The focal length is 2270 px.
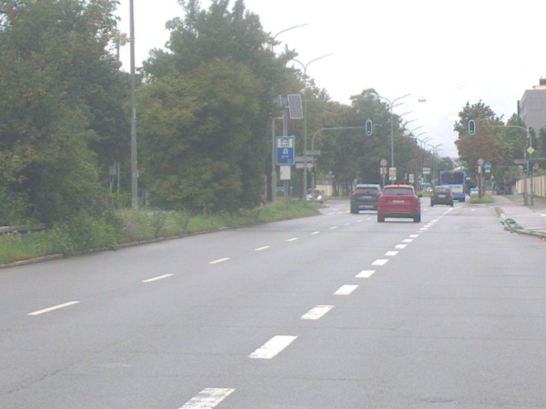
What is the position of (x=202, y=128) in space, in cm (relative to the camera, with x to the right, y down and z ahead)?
(-246, -265, 7953)

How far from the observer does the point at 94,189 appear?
4933 centimetres

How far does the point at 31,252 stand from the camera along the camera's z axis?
4197 centimetres

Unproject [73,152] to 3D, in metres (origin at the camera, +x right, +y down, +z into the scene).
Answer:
(-4.04, -1.06, 46.09)

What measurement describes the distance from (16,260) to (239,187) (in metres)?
38.8

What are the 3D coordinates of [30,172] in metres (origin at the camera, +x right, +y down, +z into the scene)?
(-4.79, -0.62, 45.07)

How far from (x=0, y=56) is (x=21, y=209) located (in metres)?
4.33

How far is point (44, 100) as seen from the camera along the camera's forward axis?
4584 centimetres

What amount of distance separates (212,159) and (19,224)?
35666 mm

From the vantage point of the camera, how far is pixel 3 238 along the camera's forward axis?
42.3 meters

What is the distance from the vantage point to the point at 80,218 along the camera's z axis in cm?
4869

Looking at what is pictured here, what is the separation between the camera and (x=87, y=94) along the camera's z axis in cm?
4917

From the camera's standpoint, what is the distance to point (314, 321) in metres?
25.8

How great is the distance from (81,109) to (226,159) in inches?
1302

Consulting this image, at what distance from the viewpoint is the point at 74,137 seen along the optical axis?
46.5 metres

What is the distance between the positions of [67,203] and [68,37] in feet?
11.5

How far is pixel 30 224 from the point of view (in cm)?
4473
